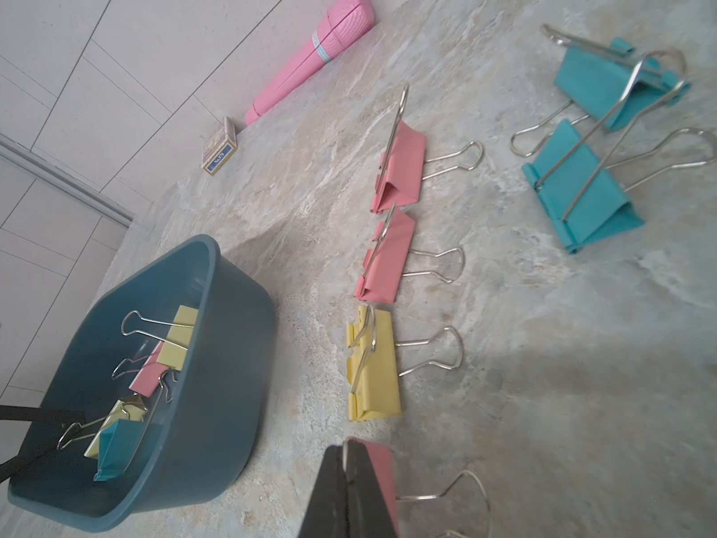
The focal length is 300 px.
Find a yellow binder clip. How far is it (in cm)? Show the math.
Position in the image: (373, 374)
Edge pixels: (346, 363), (462, 361)
Size in pixels = sqrt((462 - 346)**2 + (363 - 361)**2) = 116 px
Actual size ~ 6.0 cm
Distance from the camera = focal length * actual size / size in pixels = 300 * 6.0 / 116 = 15.5 cm
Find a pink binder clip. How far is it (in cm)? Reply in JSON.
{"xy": [399, 180], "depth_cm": 18.7}
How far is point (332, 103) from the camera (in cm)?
32.5
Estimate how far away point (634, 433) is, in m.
0.098
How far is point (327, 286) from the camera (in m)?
0.213
